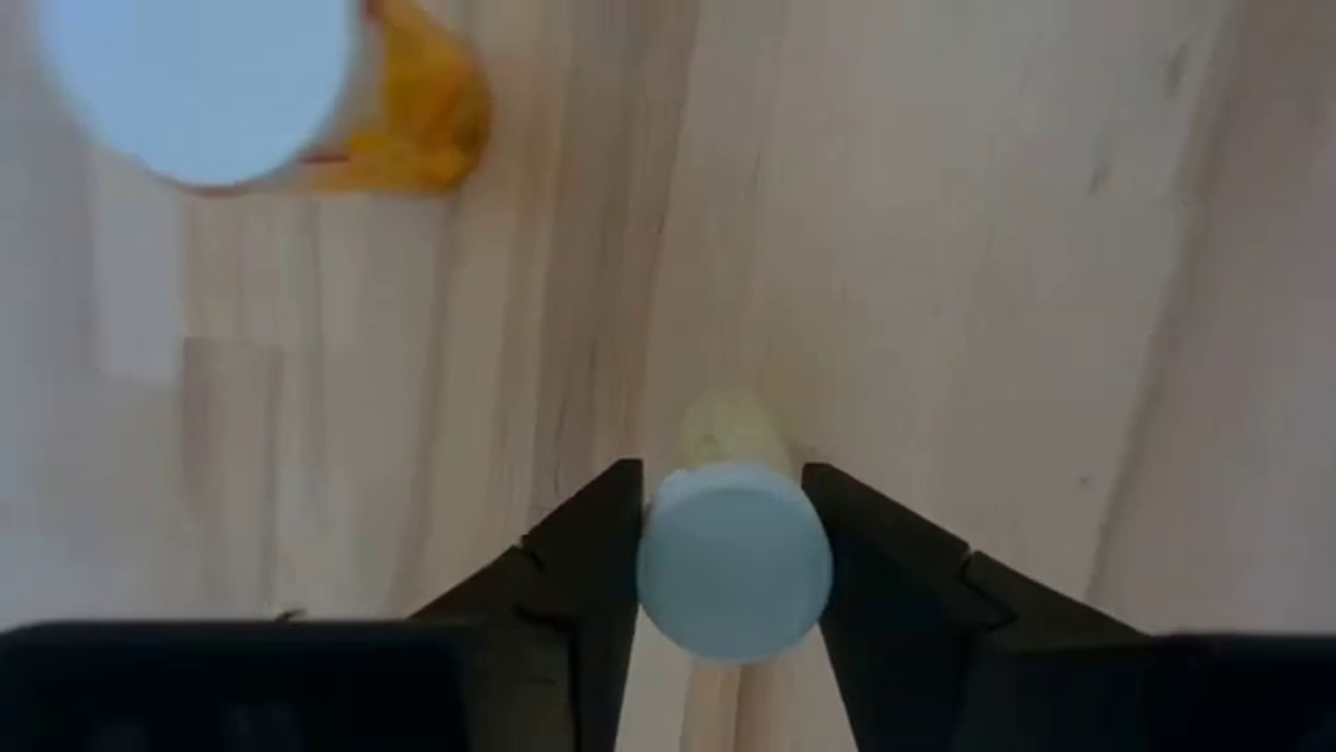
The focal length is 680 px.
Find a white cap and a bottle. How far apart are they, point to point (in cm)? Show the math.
White cap: pixel (205, 82), depth ≈ 8.9 cm
Bottle: pixel (257, 95), depth ≈ 9.0 cm
Gap in the image plane ≈ 0.7 cm
Depth gap = 9.0 - 8.9 = 0.1 cm
Straight-line distance = sqrt(gap in the image plane^2 + depth gap^2) = sqrt(0.7^2 + 0.1^2) = 0.7 cm
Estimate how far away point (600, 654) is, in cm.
7.2
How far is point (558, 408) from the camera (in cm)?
16.3
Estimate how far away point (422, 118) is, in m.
0.12
